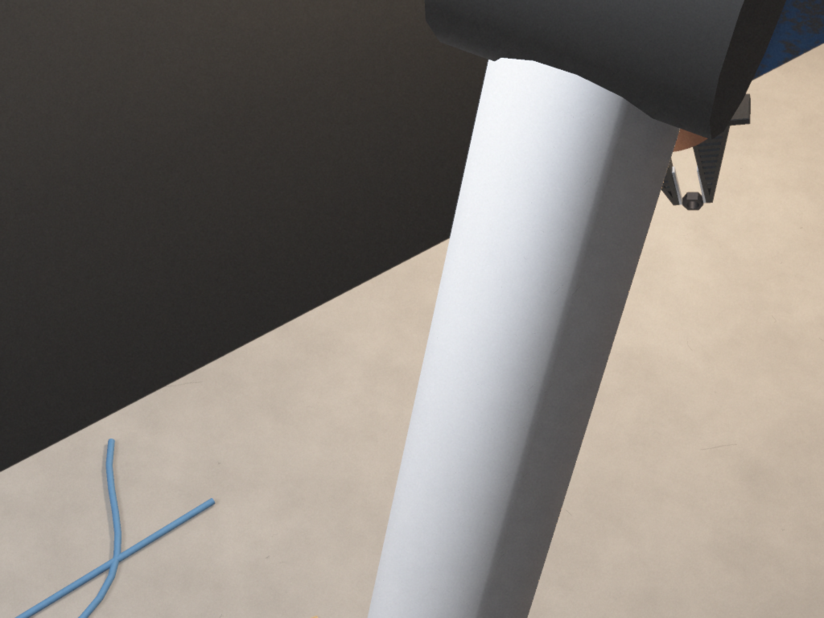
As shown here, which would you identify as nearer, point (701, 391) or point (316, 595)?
point (316, 595)

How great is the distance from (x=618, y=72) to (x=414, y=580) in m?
0.284

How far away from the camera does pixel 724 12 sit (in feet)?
1.479

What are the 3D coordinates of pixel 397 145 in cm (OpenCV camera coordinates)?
(-1.6, -19.1, 157.7)

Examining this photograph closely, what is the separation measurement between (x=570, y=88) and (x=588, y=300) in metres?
0.096

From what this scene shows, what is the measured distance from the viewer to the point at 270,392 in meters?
1.131

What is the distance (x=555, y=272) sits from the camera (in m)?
0.544

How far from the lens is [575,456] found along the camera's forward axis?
2.039ft

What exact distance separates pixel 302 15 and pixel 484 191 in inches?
33.42

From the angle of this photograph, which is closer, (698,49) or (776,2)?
(698,49)

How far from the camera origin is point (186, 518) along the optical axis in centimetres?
103.2

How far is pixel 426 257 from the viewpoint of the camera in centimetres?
125.7

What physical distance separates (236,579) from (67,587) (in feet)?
0.397

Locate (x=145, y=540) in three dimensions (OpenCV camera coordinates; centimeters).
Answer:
(-20.0, 17.3, 101.4)

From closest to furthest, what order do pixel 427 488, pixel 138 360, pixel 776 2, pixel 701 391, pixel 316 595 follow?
1. pixel 776 2
2. pixel 427 488
3. pixel 316 595
4. pixel 701 391
5. pixel 138 360

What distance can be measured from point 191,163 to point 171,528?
18.40 inches

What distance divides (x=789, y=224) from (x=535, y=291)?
84.1cm

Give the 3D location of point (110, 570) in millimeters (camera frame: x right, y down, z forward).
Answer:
(-221, 192, 995)

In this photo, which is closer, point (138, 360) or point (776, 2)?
point (776, 2)

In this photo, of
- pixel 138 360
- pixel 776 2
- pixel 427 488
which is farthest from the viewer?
pixel 138 360

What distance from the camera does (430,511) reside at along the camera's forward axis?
2.064 feet

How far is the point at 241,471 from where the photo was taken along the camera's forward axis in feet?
3.516

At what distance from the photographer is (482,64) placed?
62.63 inches
